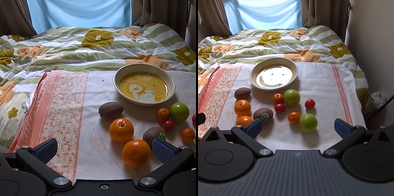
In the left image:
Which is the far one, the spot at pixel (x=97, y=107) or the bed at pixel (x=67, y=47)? the bed at pixel (x=67, y=47)
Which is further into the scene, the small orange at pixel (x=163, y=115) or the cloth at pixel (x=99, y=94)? the cloth
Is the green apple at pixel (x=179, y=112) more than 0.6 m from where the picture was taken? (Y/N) N
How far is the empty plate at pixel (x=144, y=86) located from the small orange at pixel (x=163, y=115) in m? 0.139 m
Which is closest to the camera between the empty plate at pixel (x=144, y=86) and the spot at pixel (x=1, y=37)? the empty plate at pixel (x=144, y=86)
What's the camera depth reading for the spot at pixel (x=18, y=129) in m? 0.649 m
